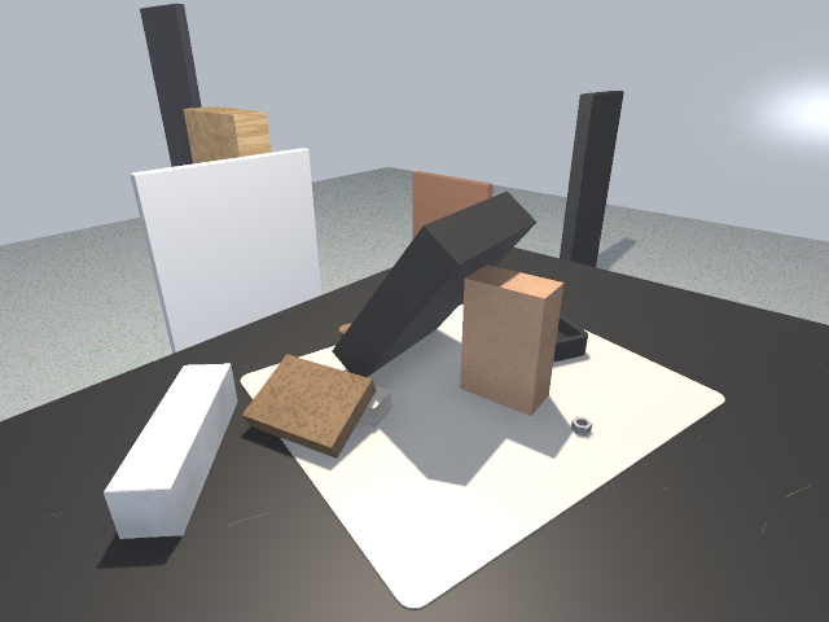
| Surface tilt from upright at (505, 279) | 90° |
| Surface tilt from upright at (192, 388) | 90° |
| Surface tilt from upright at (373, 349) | 0° |
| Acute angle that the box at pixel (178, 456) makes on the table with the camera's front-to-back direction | 4° |
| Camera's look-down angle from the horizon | 26° |
